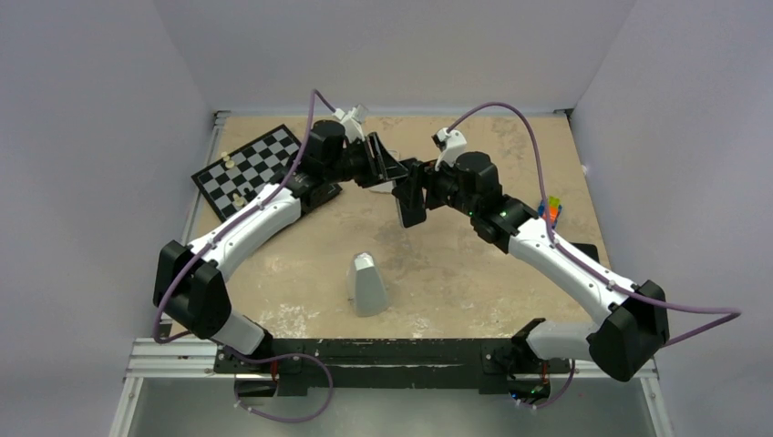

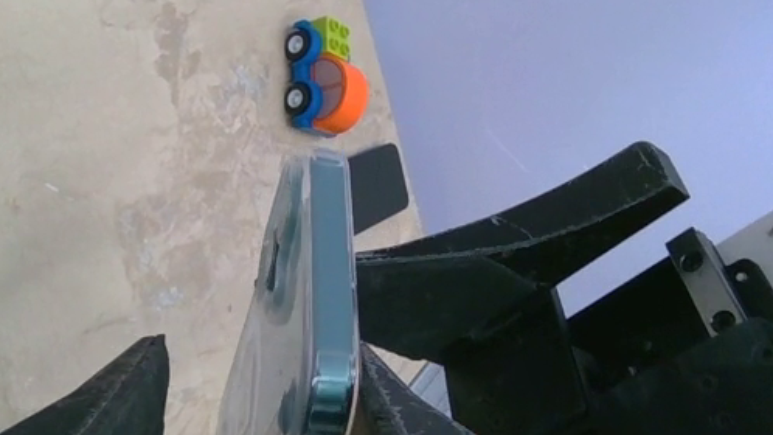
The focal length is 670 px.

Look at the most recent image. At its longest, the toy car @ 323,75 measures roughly ten centimetres.
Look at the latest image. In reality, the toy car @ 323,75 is six centimetres wide.
